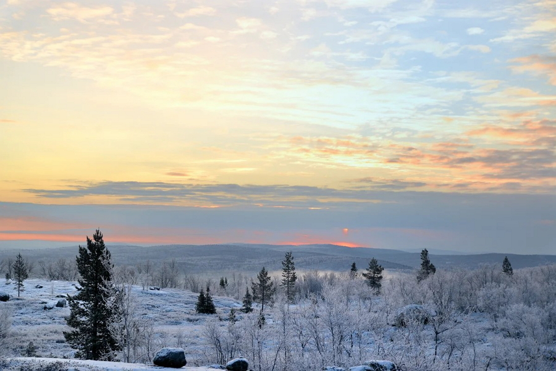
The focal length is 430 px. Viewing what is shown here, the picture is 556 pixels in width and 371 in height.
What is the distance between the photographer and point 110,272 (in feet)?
131

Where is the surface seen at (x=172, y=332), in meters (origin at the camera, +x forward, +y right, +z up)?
(72.06, -17.68, -24.59)

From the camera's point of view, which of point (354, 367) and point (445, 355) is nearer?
point (354, 367)

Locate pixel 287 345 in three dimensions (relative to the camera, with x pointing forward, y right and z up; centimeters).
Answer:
(5003, 111, -1850)

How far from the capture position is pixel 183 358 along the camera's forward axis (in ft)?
88.8

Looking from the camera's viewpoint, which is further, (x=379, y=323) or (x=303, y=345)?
(x=379, y=323)

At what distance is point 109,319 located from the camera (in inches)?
1508

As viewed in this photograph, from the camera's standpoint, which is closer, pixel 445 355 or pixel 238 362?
pixel 238 362

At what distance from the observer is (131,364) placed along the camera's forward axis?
26.4 metres

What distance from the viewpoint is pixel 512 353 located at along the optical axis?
182ft

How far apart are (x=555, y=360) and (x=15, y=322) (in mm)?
86792

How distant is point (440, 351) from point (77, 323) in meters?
47.6

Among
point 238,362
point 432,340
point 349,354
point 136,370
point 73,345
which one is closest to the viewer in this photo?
point 136,370

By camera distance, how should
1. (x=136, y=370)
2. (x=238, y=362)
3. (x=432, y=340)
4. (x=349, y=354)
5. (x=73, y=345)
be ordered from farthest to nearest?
(x=432, y=340)
(x=349, y=354)
(x=73, y=345)
(x=238, y=362)
(x=136, y=370)

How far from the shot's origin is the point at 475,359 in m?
57.5

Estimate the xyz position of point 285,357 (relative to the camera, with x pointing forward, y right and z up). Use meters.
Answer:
(46.00, 0.76, -18.33)

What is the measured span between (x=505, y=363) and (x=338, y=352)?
78.7 ft

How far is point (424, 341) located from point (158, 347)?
33.4 meters

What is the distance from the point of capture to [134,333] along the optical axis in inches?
1560

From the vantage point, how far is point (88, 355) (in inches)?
1512

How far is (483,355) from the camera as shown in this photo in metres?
61.1

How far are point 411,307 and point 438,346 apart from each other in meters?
12.0

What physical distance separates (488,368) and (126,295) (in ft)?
157
